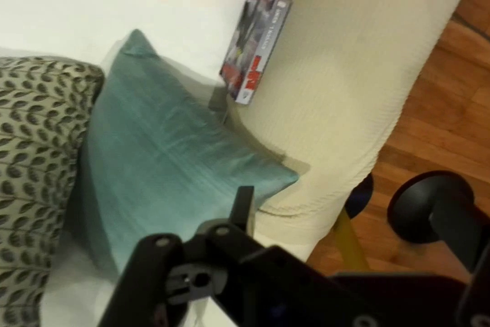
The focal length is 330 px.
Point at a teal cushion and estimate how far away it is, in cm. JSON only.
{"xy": [163, 163], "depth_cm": 47.0}
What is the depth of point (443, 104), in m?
1.163
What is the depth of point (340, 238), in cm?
105.2
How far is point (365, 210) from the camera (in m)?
1.370
